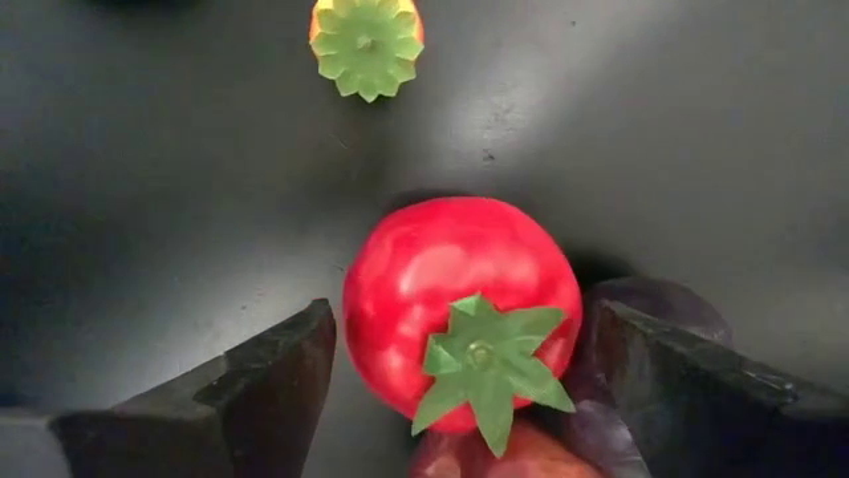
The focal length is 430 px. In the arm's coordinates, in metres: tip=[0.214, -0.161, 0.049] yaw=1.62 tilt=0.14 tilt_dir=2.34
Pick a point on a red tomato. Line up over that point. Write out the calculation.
Red tomato: at (455, 247)
Where the gripper would land: (467, 317)
Error right in the image ≈ -0.003 m
Error up in the image ≈ 0.018 m
Image right, in the arm's axes = (cos(yaw), sin(yaw)) = (cos(1.62), sin(1.62)) = (-0.049, 0.999)
Image up, in the arm's axes = (-sin(yaw), cos(yaw)) = (-0.999, -0.049)
Move = error right × image right + error up × image up = -0.003 × (-0.049, 0.999) + 0.018 × (-0.999, -0.049) = (-0.018, -0.004) m
Target = tip + move = (0.214, -0.161) + (-0.018, -0.004) = (0.196, -0.165) m
Distance to move = √((-0.018)² + (-0.004)²) = 0.018 m
Already lined up (within 0.02 m)? 0.018 < 0.02, so yes
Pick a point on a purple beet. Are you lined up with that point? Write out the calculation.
Purple beet: at (597, 436)
Where the gripper would land: (467, 317)
Error right in the image ≈ 0.040 m
Error up in the image ≈ -0.041 m
Image right, in the arm's axes = (cos(yaw), sin(yaw)) = (cos(1.62), sin(1.62)) = (-0.049, 0.999)
Image up, in the arm's axes = (-sin(yaw), cos(yaw)) = (-0.999, -0.049)
Move = error right × image right + error up × image up = 0.040 × (-0.049, 0.999) + (-0.041) × (-0.999, -0.049) = (0.039, 0.042) m
Target = tip + move = (0.214, -0.161) + (0.039, 0.042) = (0.253, -0.119) m
Distance to move = √(0.039² + 0.042²) = 0.057 m
Lined up (within 0.02 m)? 0.057 ≥ 0.02, so no
